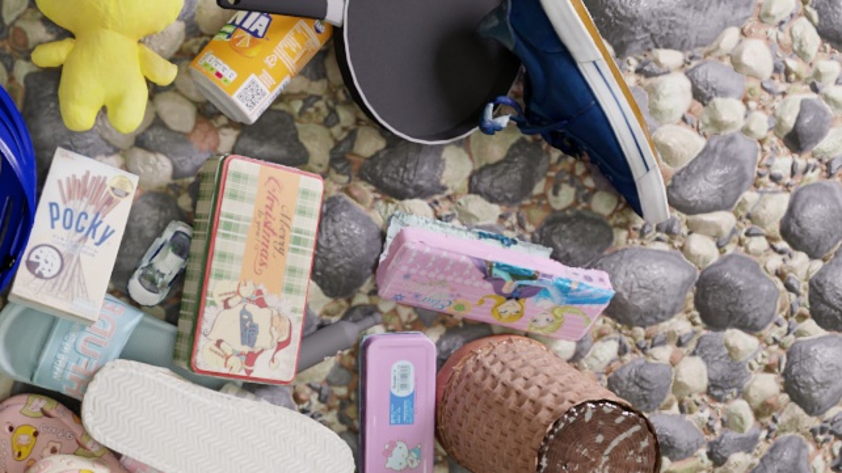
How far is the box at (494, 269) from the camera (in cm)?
120.6
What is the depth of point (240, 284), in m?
1.097
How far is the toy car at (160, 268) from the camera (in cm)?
114.3
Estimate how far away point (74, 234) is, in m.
1.080
